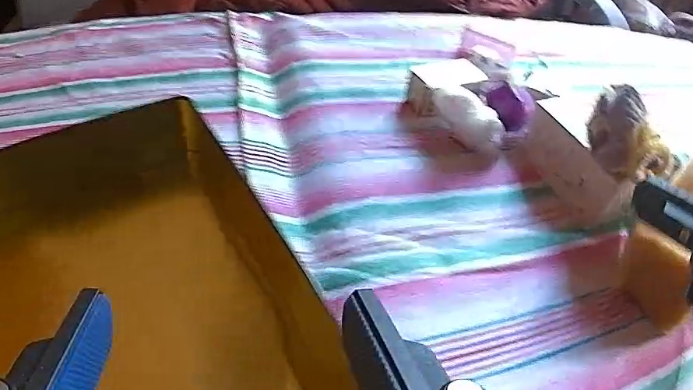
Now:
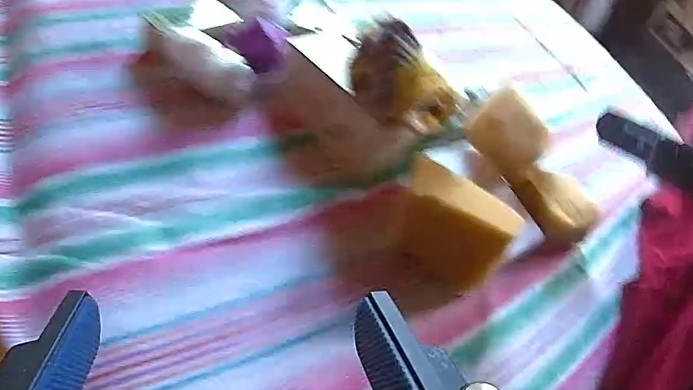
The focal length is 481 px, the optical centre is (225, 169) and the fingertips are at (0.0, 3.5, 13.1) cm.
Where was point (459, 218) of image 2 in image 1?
[672, 266]
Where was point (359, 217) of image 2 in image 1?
[592, 259]
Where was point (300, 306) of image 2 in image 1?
[548, 329]
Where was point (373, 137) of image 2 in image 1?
[606, 190]
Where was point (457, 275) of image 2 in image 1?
[664, 316]
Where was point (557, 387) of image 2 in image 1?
out of view
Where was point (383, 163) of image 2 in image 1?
[609, 215]
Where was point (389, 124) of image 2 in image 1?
[620, 179]
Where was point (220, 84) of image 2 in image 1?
[479, 136]
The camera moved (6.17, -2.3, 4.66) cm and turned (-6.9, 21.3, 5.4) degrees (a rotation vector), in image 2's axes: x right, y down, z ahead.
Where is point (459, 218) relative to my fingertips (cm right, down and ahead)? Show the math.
Match in image 1: (672, 266)
Lens distortion: too large to triangulate
Depth by eye ~ 24.1 cm
Right of the camera ~ 12.8 cm
Down from the camera ~ 2.7 cm
From the fingertips = (right, down, depth) - fingertips = (12.8, 2.7, 24.1) - (0.0, 3.5, 13.1) = (12.8, -0.8, 11.0) cm
Between the fingers? no
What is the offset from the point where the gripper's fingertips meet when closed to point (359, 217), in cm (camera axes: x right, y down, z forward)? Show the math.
Match in image 1: (592, 259)
Lens distortion: too large to triangulate
Depth by eye ~ 29.5 cm
Right of the camera ~ 8.4 cm
Down from the camera ~ 3.0 cm
From the fingertips = (right, down, depth) - fingertips = (8.4, 3.0, 29.5) - (0.0, 3.5, 13.1) = (8.4, -0.5, 16.4) cm
Between the fingers? no
